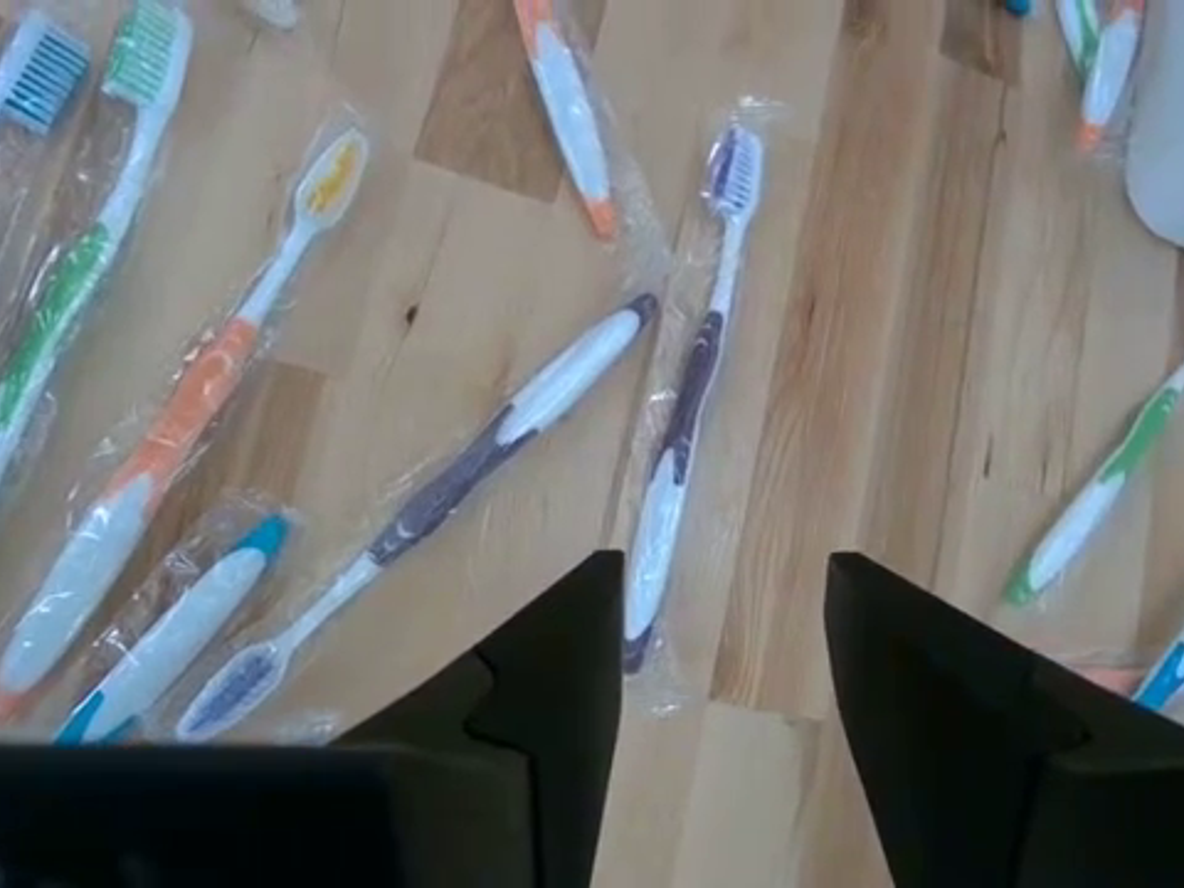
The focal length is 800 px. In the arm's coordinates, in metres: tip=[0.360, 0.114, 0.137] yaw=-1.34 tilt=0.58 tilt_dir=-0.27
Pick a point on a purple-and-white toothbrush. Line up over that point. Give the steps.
Purple-and-white toothbrush: pixel (689, 408)
Where the gripper would land: (544, 572)
Error right in the picture ≈ 0.047 m
Error up in the picture ≈ 0.054 m
Picture right, in the arm's axes = (cos(yaw), sin(yaw)) = (cos(-1.34), sin(-1.34)) = (0.229, -0.973)
Picture up, in the arm's axes = (-sin(yaw), cos(yaw)) = (0.973, 0.229)
Move = error right * picture right + error up * picture up = 0.047 * (0.229, -0.973) + 0.054 * (0.973, 0.229) = (0.063, -0.033) m
Target = tip + move = (0.360, 0.114) + (0.063, -0.033) = (0.423, 0.081) m
Length of the move = sqrt(0.063^2 + (-0.033)^2) = 0.071 m
Already lined up (within 0.02 m)? 0.071 >= 0.02, so no
